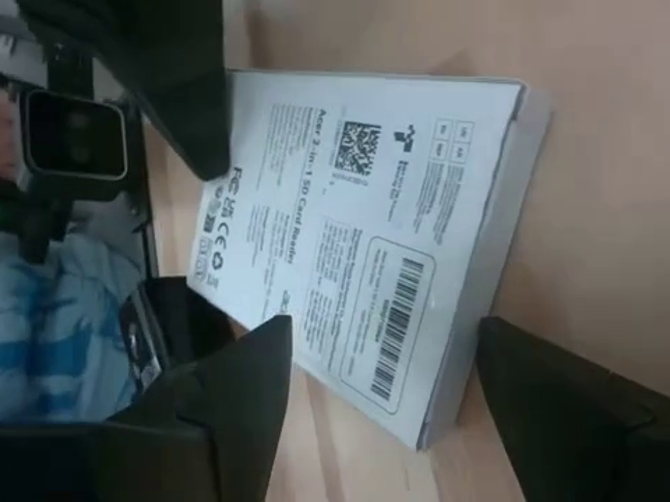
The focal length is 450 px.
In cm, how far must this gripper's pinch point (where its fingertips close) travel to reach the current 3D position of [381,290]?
1.0

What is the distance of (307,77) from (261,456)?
0.10 m

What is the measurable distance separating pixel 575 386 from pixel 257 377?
0.169ft

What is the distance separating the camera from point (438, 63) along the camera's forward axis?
0.411ft

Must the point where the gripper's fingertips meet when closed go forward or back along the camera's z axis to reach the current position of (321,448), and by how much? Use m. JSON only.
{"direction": "forward", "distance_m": 0.047}

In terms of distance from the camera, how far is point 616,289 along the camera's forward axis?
93mm

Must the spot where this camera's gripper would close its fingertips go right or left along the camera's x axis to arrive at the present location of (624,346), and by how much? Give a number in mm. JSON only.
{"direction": "right", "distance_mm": 48}

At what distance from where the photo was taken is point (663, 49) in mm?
88

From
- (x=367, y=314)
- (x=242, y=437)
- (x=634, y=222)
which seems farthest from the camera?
(x=367, y=314)

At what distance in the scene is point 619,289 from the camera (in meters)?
0.09

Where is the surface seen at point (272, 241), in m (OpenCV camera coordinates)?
(-0.019, -0.003, 0.140)

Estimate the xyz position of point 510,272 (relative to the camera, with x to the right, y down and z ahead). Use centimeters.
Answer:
(4.3, 0.5, 11.0)

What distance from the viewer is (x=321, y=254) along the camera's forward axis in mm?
125

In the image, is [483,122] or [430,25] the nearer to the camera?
[483,122]

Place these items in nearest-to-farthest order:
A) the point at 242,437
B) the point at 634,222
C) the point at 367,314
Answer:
the point at 242,437, the point at 634,222, the point at 367,314

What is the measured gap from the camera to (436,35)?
126 millimetres

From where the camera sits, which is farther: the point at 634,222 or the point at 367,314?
the point at 367,314

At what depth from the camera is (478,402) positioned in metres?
0.11

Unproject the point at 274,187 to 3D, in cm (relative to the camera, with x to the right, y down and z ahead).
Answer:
(-1.9, -1.9, 13.9)

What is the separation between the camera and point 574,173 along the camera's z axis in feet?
0.33

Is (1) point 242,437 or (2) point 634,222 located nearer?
(1) point 242,437

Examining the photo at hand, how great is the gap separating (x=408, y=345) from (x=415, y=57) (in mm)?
82

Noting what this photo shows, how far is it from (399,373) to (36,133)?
0.19 metres

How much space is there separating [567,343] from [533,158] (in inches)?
1.68

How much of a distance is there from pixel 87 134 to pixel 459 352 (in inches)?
7.89

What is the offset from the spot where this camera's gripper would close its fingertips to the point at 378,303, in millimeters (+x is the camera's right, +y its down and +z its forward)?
(-2, -7, 3)

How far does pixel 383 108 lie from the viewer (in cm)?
11.1
